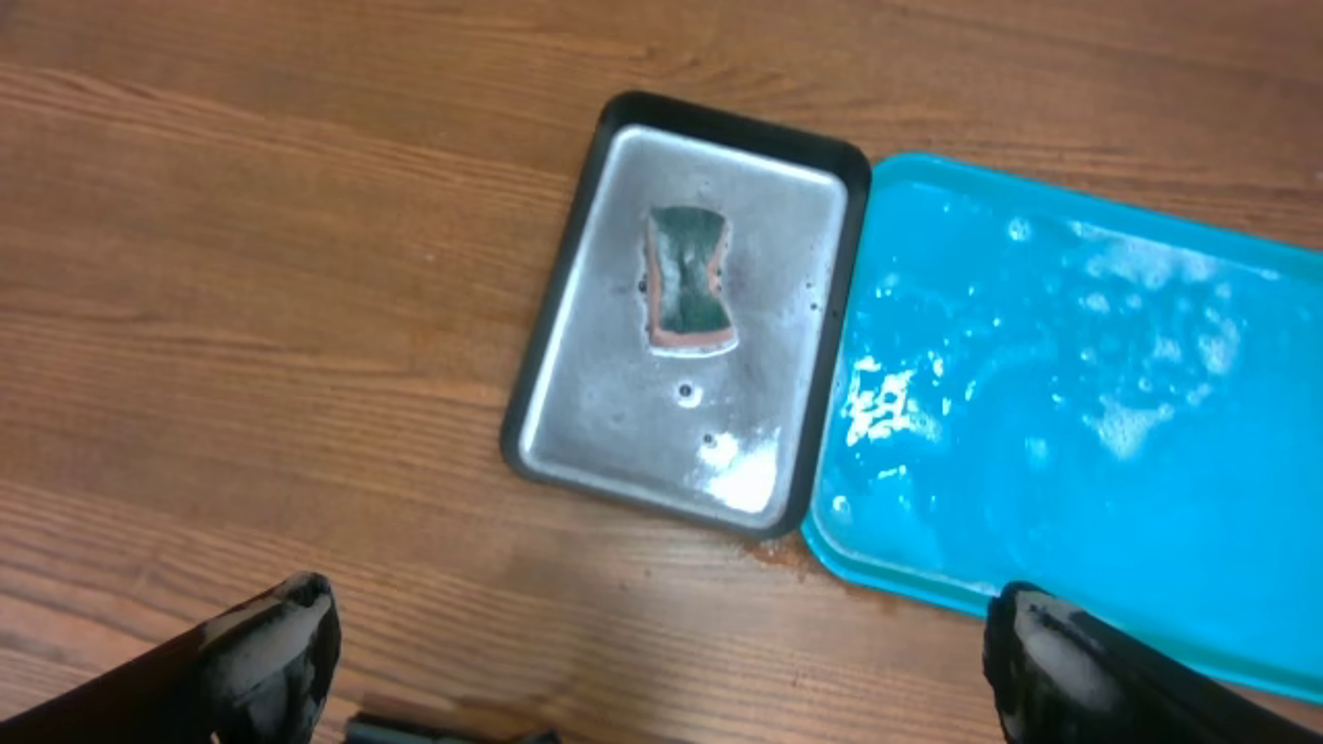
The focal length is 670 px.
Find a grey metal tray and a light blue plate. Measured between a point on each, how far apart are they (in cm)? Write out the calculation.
Grey metal tray: at (668, 404), depth ≈ 43.2 cm
Light blue plate: at (1071, 445), depth ≈ 44.2 cm
Difference across the image ≈ 26.9 cm
Depth difference = 44.2 - 43.2 = 1.0 cm
Total distance = √(difference across the image² + depth difference²) = √(26.9² + 1.0²) = 26.9 cm
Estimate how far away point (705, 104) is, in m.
0.50
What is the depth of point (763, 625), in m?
0.41
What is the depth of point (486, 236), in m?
0.47
